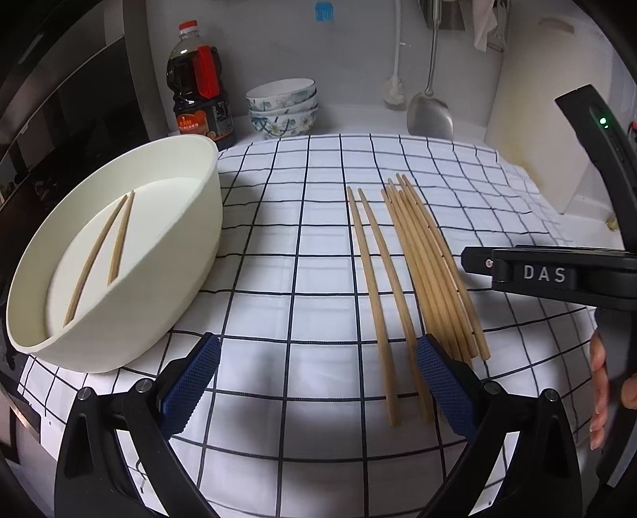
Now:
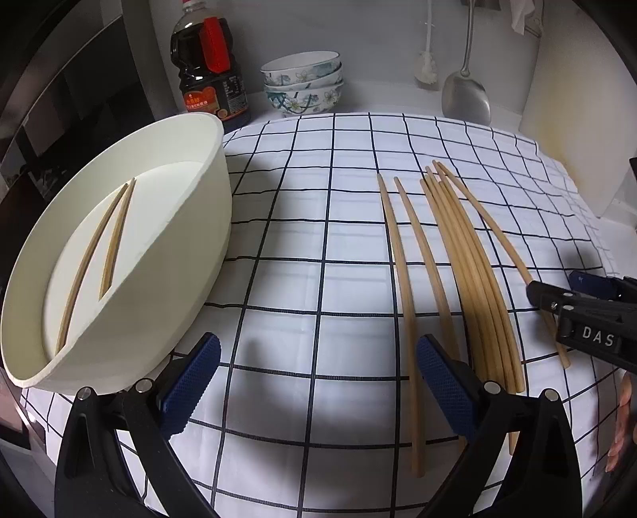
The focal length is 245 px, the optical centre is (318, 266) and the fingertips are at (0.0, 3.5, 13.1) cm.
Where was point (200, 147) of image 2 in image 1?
[195, 165]
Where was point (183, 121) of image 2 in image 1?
[180, 141]
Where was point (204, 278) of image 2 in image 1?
[198, 271]
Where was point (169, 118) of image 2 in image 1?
[167, 138]
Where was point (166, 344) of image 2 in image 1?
[160, 329]
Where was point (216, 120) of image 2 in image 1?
[210, 142]
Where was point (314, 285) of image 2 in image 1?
[289, 274]
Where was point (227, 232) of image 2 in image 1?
[219, 235]
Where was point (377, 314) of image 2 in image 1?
[342, 295]
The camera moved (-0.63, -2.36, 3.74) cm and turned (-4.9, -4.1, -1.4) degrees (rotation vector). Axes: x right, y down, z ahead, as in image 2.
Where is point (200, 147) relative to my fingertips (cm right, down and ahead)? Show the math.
Same point in image 1: (195, 165)
Lens distortion: too large to triangulate
Estimated depth ≈ 20.2 cm
Right of the camera ≈ -11.8 cm
Down from the camera ≈ -11.9 cm
From the fingertips = (right, down, depth) - fingertips = (-11.8, -11.9, 20.2) - (0.0, 3.5, 13.1) = (-11.8, -15.4, 7.1) cm
Would the fingertips close on that exact spot? no
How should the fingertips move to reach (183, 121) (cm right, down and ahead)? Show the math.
Same point in image 1: (180, 141)
Lens distortion: too large to triangulate
Estimated depth ≈ 18.9 cm
Right of the camera ≈ -13.8 cm
Down from the camera ≈ -14.8 cm
From the fingertips = (right, down, depth) - fingertips = (-13.8, -14.8, 18.9) - (0.0, 3.5, 13.1) = (-13.8, -18.3, 5.8) cm
Would the fingertips close on that exact spot? no
